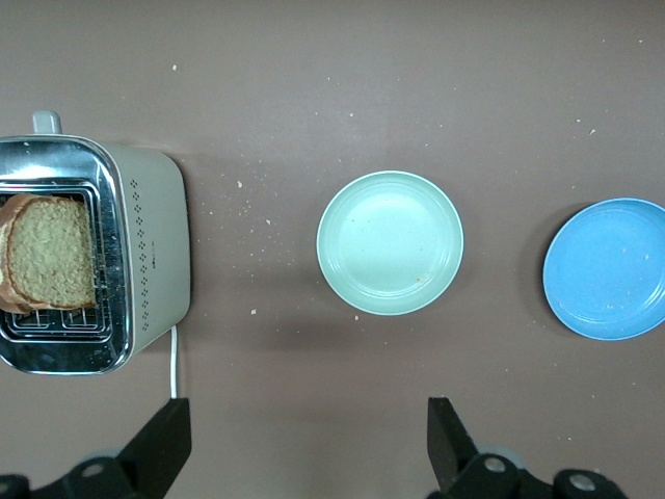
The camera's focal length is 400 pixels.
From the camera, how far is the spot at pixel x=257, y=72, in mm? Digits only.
538
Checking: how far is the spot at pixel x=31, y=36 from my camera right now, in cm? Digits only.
54.1
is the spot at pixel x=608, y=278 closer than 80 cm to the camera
Yes.
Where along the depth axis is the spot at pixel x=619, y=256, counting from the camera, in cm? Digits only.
55.5
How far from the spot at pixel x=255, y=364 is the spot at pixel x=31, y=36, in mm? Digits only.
546
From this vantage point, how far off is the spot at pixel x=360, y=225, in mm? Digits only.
561
